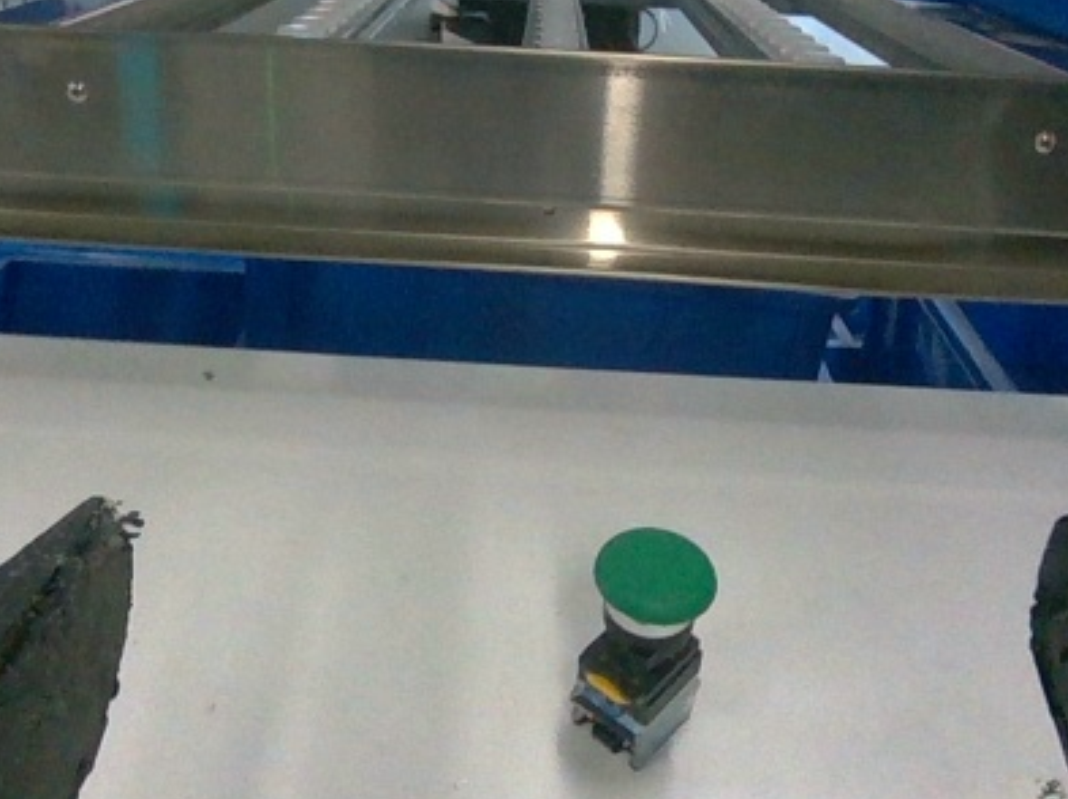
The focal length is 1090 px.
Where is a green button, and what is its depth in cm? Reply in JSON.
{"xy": [645, 645], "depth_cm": 33.4}
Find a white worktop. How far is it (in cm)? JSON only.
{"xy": [406, 544], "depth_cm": 45.0}
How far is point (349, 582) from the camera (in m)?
0.431
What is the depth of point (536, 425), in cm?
51.9
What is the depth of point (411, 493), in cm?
47.6
